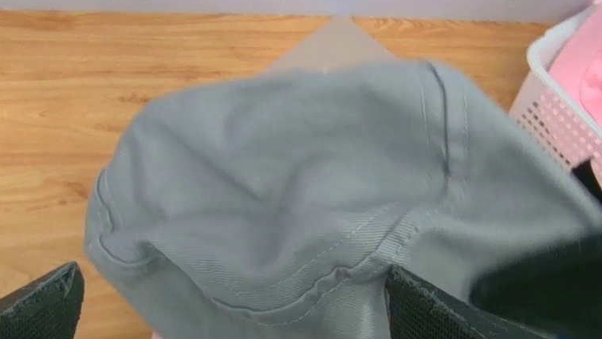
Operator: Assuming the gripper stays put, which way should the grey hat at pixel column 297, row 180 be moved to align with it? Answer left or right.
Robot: left
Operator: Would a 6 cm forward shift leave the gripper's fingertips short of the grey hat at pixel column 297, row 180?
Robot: No.
